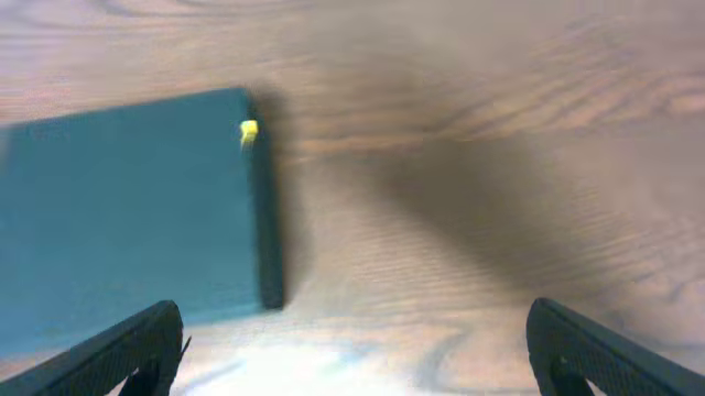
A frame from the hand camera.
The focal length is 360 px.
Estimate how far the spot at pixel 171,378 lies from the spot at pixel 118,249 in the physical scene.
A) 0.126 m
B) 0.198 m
B
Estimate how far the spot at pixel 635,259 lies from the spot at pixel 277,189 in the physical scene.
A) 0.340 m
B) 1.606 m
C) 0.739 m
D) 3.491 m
A
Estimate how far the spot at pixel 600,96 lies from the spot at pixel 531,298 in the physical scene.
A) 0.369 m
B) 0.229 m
B
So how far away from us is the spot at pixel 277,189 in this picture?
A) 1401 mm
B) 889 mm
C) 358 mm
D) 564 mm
C
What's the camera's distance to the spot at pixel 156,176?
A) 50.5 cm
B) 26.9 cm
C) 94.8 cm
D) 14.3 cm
B
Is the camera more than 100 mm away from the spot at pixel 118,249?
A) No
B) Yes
B
